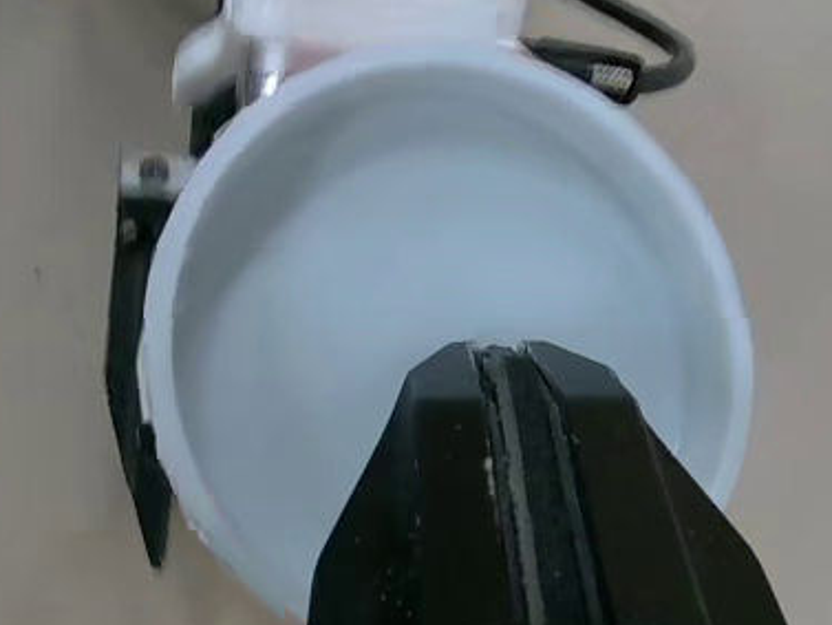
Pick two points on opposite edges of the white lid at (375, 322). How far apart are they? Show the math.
Physical span ≈ 6.7 cm
Endpoints: (147, 383), (717, 232)
Apparent span = √((717 - 147)² + (383 - 232)²) = 590 px
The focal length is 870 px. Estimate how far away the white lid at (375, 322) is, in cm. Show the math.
Depth = focal length · physical span / apparent span = 870 · 6.7 / 590 = 9.9 cm
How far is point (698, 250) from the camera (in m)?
0.103
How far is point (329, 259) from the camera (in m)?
0.104
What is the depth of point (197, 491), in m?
0.091
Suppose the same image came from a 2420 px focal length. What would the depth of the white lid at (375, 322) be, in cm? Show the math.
Depth = focal length · physical span / apparent span = 2420 · 6.7 / 590 = 27.5 cm
